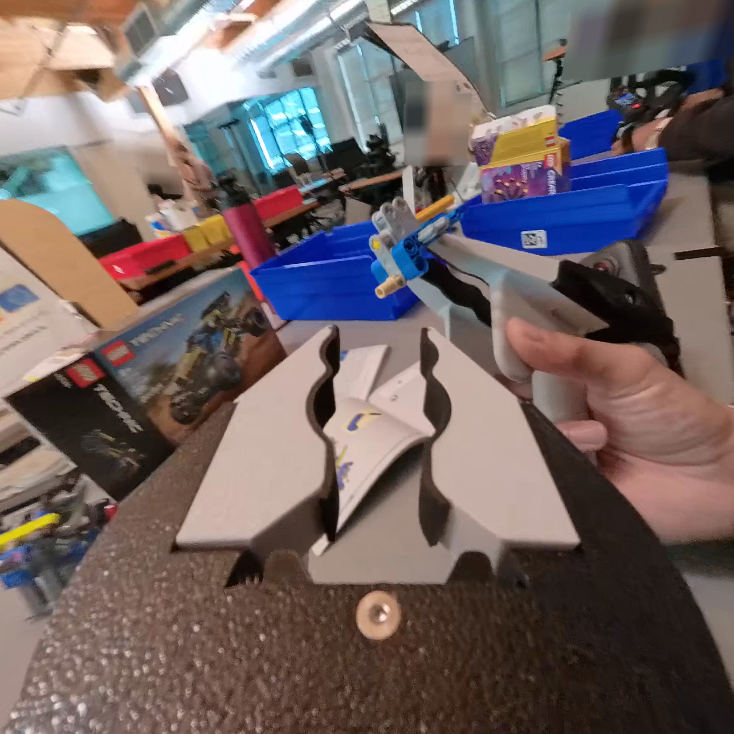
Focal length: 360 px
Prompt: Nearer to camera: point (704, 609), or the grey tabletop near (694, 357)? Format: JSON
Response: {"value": "point (704, 609)"}

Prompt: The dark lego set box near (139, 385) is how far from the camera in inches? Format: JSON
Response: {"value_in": 14.5}

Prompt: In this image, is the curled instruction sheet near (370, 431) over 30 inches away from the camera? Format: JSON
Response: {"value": false}

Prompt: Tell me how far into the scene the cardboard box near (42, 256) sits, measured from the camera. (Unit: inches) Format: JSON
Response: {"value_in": 16.8}

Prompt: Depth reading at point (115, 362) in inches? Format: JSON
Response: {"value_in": 13.8}

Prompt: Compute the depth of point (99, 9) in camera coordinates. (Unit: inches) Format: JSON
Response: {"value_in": 172.4}

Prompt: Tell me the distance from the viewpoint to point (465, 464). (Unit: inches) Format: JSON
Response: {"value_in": 3.0}

